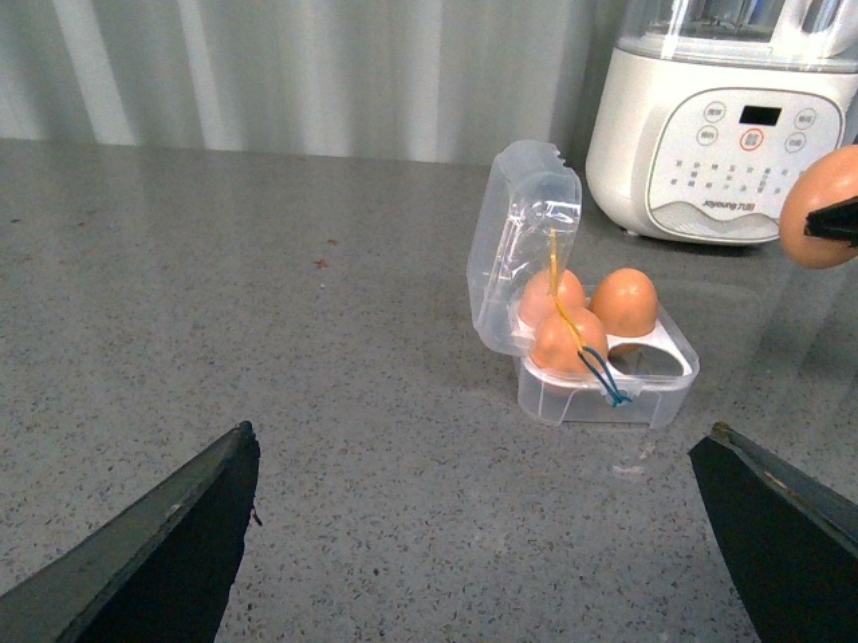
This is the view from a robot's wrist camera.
Relative to the gripper, how far over to the left or right is the egg @ (829,181)?
196 mm right.
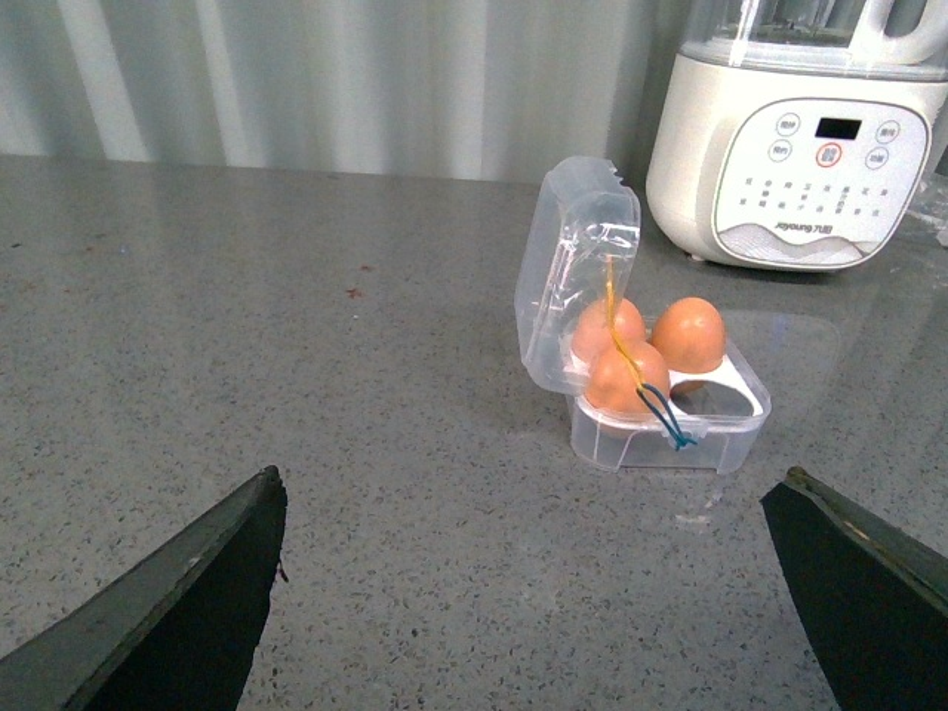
Relative to the gripper, how far over to the left or right is the egg @ (590,336)?
48 mm right.
